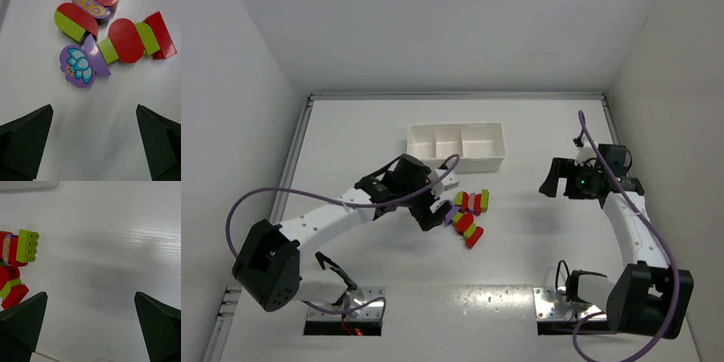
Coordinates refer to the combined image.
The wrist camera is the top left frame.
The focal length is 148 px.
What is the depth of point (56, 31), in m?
0.228
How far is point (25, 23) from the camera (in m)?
0.226
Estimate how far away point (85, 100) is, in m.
0.245
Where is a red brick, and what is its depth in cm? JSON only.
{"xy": [162, 36], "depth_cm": 20.3}
